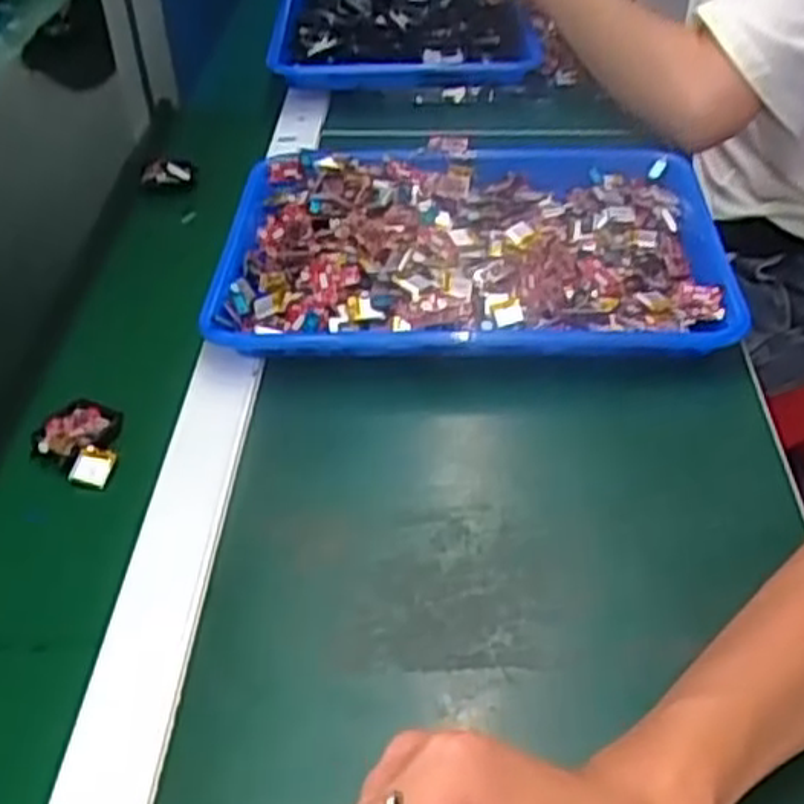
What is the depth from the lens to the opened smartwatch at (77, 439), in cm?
55.8
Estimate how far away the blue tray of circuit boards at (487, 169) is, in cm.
69.0
